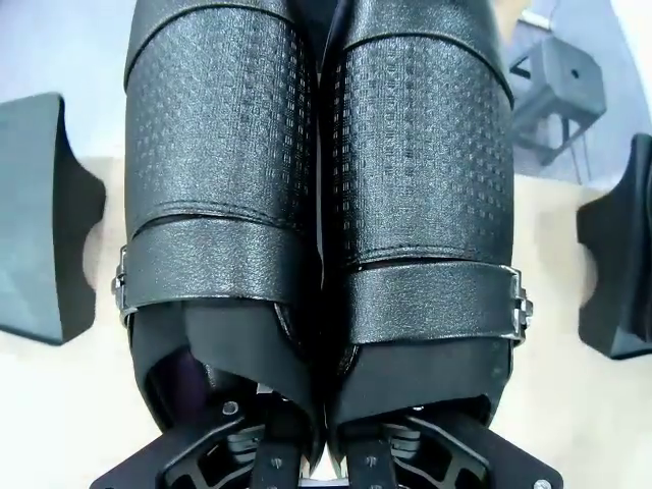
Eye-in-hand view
When you look at this picture and think about how far things are from the camera, which would you say is nearer, point (554, 24) or point (346, 178)?
=> point (346, 178)
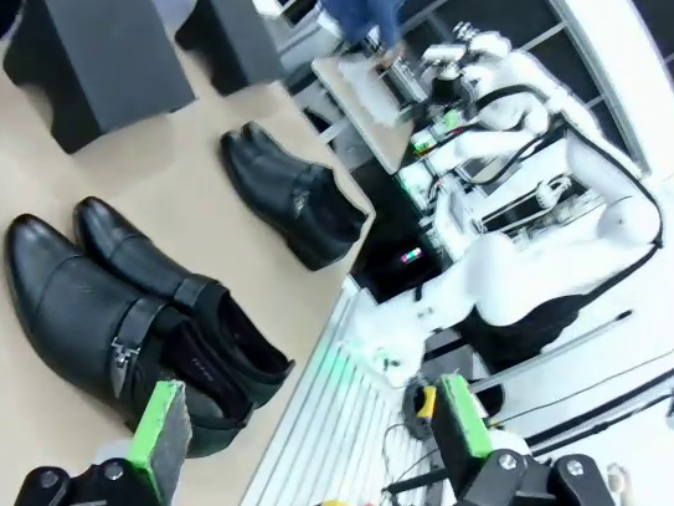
When you look at this picture and think about how far things are from the camera, which would you say is nearer, point (616, 128) or point (31, 182)?
=> point (31, 182)
